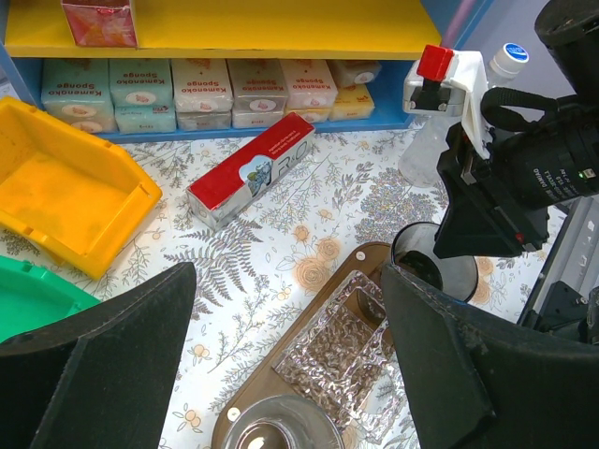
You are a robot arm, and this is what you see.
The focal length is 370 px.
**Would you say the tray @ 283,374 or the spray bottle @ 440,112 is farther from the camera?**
tray

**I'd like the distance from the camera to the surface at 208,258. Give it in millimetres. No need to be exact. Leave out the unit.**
424

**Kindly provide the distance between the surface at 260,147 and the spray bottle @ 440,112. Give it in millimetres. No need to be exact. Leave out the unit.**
252

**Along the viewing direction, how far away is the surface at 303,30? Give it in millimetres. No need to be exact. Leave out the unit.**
423

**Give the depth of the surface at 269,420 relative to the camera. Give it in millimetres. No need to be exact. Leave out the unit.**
259

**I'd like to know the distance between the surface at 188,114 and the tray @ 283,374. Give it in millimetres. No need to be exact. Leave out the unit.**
329

